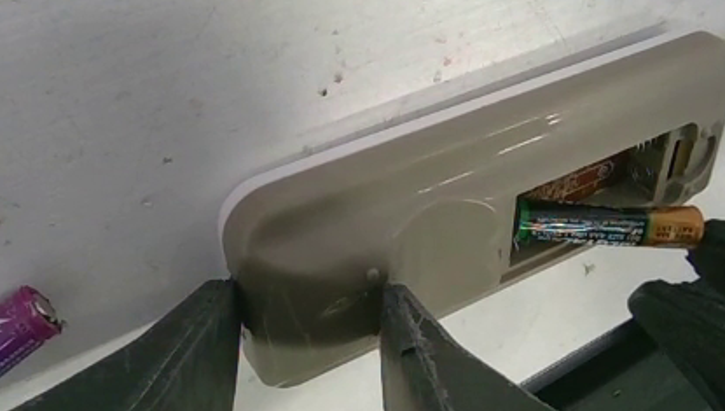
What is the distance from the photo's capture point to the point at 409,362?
10.1 centimetres

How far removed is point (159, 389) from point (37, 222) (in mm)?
52

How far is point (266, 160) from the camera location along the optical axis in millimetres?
146

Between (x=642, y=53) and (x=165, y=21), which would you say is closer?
(x=165, y=21)

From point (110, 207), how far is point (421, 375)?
0.07 metres

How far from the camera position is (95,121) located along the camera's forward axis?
0.401 feet

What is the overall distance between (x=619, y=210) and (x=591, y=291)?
73 mm

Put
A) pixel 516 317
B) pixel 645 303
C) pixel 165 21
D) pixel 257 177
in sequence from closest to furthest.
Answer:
pixel 165 21
pixel 257 177
pixel 645 303
pixel 516 317

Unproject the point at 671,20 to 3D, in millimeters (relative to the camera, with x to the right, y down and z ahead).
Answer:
(77, -46, 191)

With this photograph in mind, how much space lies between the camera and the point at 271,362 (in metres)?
0.15

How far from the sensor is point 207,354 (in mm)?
111

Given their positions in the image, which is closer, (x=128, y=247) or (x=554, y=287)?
(x=128, y=247)

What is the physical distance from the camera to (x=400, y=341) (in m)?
0.11

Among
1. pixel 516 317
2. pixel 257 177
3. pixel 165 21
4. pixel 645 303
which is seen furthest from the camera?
pixel 516 317

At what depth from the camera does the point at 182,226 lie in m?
0.14

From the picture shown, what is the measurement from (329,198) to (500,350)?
4.34 inches

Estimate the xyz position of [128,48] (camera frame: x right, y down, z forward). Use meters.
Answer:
(-0.037, -0.025, 0.119)

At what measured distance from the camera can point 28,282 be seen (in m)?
0.13

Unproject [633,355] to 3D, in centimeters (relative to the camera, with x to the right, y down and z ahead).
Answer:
(10.3, 5.7, 29.2)

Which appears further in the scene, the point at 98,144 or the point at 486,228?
the point at 486,228

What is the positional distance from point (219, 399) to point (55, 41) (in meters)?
0.06

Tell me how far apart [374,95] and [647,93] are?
0.06m

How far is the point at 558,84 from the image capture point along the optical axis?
0.16 meters
